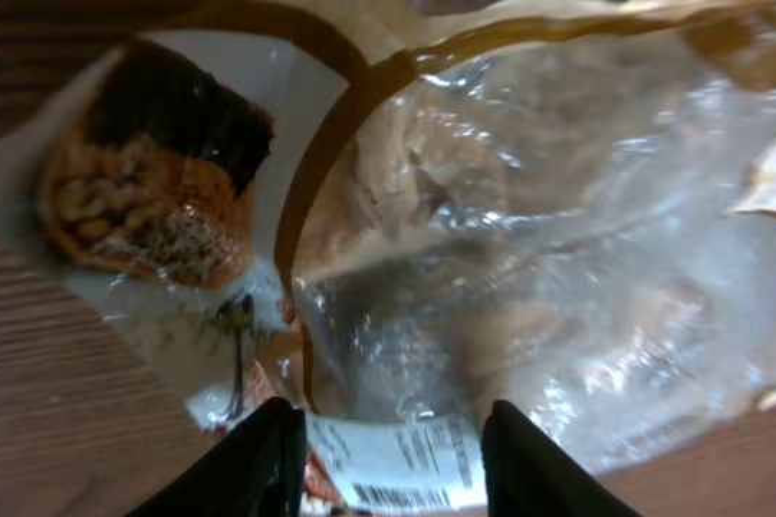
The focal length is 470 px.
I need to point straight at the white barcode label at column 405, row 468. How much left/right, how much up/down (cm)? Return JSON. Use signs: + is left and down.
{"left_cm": -0.6, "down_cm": 1.5}
